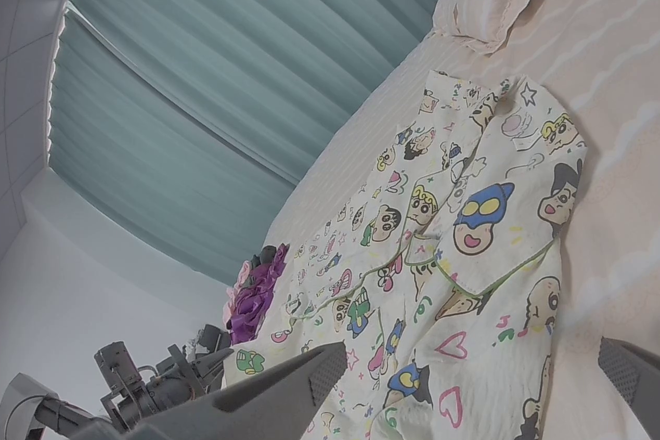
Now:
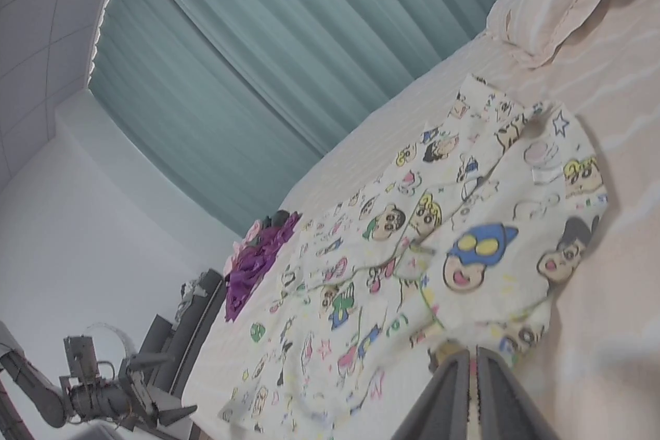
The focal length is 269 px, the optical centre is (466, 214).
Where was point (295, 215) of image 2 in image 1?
[283, 247]
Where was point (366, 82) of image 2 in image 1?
[326, 105]
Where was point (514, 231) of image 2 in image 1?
[510, 186]
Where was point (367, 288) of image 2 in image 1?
[380, 289]
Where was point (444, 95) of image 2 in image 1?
[408, 97]
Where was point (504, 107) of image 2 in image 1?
[472, 93]
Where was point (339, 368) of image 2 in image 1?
[371, 372]
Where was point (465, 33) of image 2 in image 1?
[414, 37]
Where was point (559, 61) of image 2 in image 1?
[513, 42]
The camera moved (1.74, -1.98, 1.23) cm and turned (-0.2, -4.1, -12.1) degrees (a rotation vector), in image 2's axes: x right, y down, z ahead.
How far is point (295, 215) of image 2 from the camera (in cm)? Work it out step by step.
Match in image 1: (283, 247)
Lens distortion: too large to triangulate
Depth by eye ~ 80.9 cm
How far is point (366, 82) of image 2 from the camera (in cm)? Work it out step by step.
Match in image 1: (326, 105)
Lens distortion: too large to triangulate
Depth by eye ~ 146.9 cm
